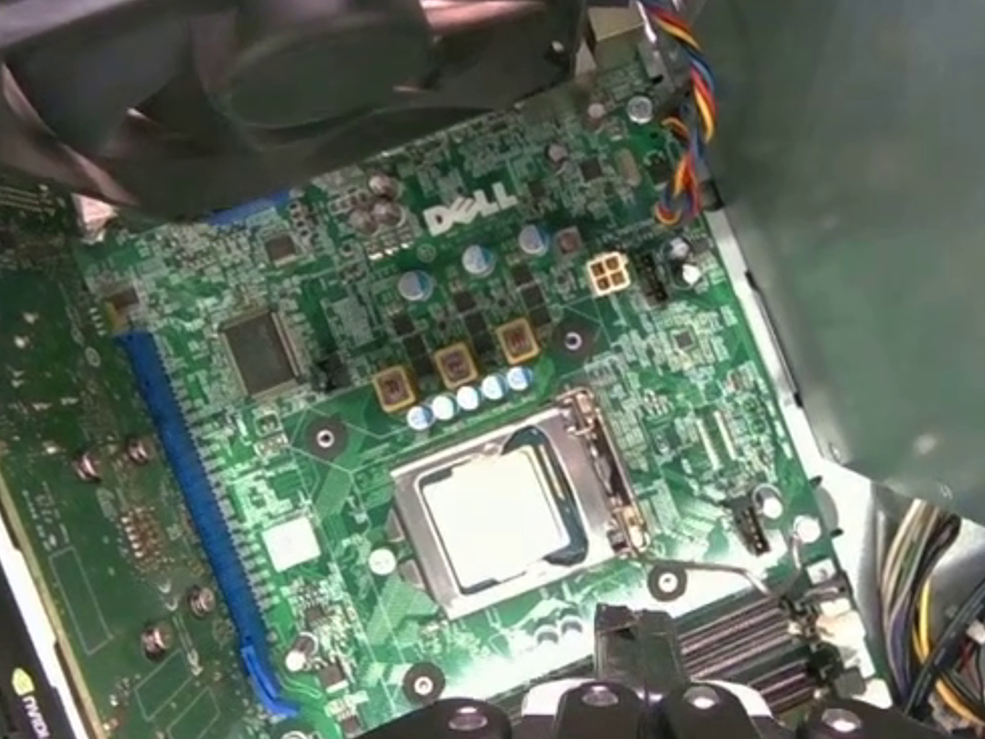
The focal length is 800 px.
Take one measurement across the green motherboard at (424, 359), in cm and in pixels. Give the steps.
Actual size ≈ 18.0 cm
Opposite edges: (10, 512), (717, 252)
Size in the image = √((717 − 10)² + (512 − 252)²) = 753 px
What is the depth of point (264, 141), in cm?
16.4
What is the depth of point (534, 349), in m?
0.223
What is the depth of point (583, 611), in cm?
23.0
